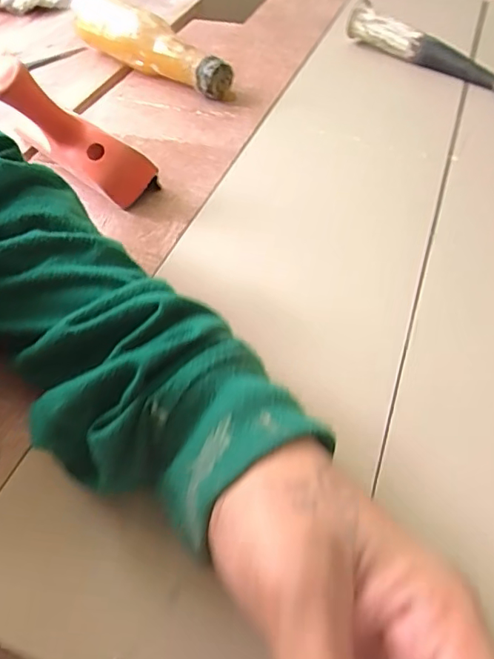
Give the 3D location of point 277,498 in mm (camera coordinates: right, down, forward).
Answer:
(9, 48, 149)

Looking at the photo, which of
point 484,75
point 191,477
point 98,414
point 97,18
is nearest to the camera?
point 191,477

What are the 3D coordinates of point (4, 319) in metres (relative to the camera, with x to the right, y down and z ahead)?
(-0.102, -0.004, 0.219)

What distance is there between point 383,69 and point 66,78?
318 mm

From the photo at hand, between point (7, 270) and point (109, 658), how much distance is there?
0.497ft

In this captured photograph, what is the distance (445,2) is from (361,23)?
8.78 inches

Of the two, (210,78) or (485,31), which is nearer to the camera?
(210,78)

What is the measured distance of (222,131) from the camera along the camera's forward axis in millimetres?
407

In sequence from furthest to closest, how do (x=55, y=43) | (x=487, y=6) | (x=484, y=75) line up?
(x=487, y=6) → (x=55, y=43) → (x=484, y=75)

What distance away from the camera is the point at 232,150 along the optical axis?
15.30 inches

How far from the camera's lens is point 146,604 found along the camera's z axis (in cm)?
19.6

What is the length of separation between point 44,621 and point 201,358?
112 mm

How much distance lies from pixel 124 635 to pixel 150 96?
415 millimetres

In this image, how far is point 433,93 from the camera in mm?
430

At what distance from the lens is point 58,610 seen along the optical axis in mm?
197

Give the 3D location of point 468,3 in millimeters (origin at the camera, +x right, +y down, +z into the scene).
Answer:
(271, -399, 608)

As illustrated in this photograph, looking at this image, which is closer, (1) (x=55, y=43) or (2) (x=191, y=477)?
(2) (x=191, y=477)

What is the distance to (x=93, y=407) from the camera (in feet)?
0.620

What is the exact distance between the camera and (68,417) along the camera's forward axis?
7.48 inches

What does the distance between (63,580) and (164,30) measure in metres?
0.434

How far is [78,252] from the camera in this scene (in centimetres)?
22.0

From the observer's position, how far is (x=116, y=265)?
22.1 centimetres

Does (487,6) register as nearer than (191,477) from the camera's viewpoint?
No
